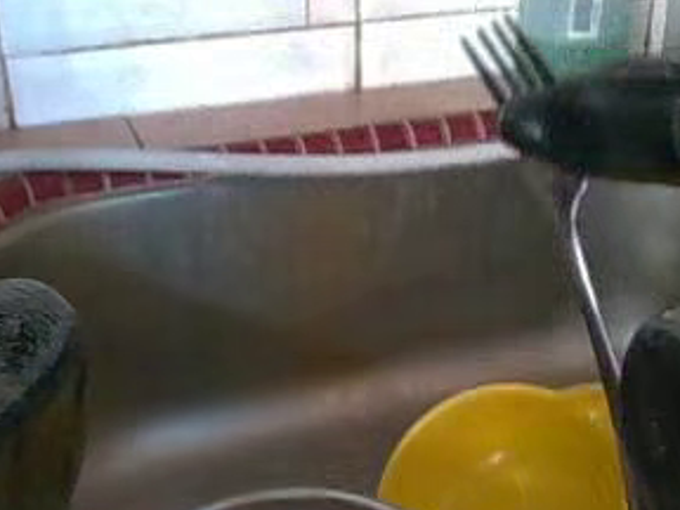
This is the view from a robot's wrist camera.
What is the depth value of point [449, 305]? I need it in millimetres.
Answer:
526 mm or so.
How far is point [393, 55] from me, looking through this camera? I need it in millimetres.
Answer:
Its depth is about 559 mm.
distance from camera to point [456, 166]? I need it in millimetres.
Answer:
Approximately 489 mm.
